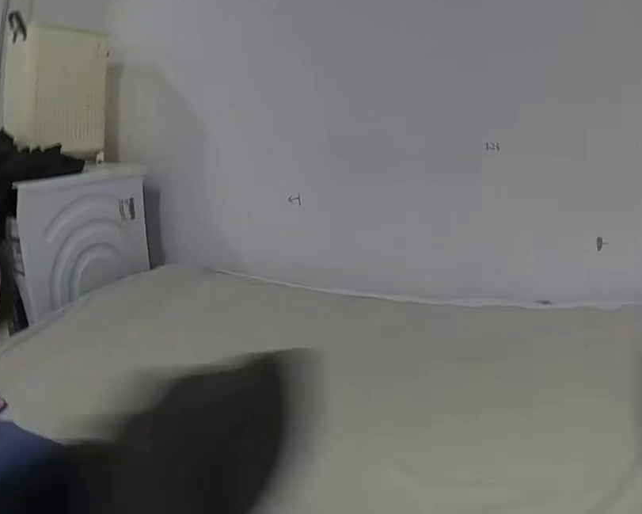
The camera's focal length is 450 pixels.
The spot at x=468, y=218 is how far from the camera?
roughly 1.29m

The spot at x=212, y=36 is how far from the camera?
roughly 1.52m

The spot at x=573, y=254 is how far from the camera?
roughly 1.18m

The spot at x=345, y=326 is how far from the camera?
roughly 1.14m

